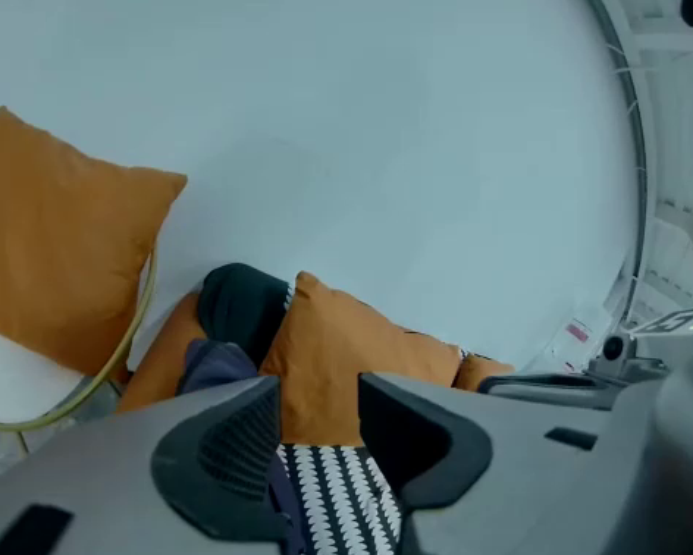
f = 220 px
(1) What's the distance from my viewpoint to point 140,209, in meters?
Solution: 0.266 meters
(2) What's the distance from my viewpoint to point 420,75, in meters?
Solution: 0.429 meters
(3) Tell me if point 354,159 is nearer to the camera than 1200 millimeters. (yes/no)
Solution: Yes
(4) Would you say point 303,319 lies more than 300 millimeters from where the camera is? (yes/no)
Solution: Yes
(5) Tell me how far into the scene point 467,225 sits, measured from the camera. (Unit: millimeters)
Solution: 645 millimeters
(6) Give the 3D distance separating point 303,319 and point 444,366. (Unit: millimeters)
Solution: 399 millimeters
